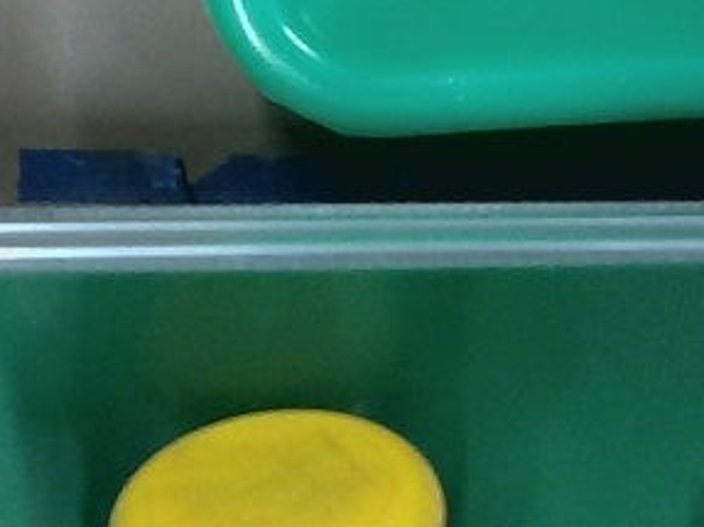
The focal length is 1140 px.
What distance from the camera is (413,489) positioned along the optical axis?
0.139m

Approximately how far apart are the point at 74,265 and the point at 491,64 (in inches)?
3.08

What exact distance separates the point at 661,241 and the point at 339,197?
0.073 m

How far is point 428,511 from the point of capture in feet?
0.456

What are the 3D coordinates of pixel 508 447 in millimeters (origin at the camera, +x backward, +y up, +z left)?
(-156, -25, -21)

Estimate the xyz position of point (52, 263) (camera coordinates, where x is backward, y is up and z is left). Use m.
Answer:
(-0.144, 0.000, 0.038)

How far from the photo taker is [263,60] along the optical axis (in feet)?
0.585

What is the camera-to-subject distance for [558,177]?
0.213m

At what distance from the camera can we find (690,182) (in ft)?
0.709

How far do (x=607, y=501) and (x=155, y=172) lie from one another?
0.321ft

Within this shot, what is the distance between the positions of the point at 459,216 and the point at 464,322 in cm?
1.5

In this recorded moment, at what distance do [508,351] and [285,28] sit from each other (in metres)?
0.063

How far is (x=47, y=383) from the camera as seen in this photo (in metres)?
0.147

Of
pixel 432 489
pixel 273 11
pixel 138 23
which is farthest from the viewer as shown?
pixel 138 23

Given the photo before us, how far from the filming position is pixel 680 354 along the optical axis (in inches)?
6.10

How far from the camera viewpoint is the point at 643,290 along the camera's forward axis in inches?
5.98

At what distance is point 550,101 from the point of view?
185mm

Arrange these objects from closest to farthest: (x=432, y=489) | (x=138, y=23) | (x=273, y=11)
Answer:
1. (x=432, y=489)
2. (x=273, y=11)
3. (x=138, y=23)

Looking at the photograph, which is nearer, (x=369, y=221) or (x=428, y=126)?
(x=369, y=221)

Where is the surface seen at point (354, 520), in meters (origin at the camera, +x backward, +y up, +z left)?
(-0.134, -0.030, 0.000)
